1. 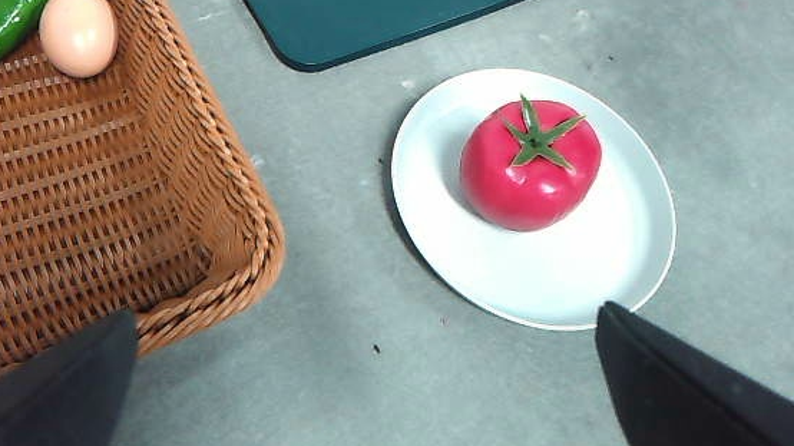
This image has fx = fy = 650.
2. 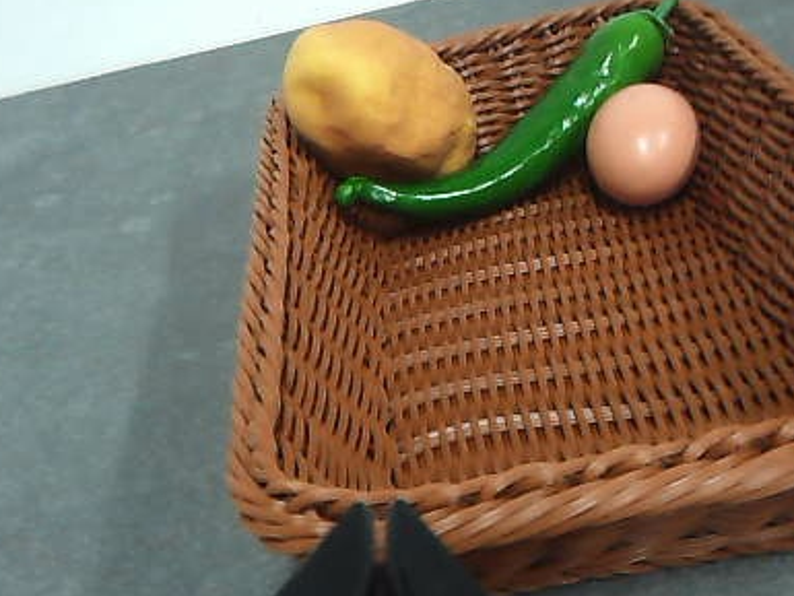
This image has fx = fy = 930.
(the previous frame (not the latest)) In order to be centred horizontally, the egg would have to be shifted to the right.
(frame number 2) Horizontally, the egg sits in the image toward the right.
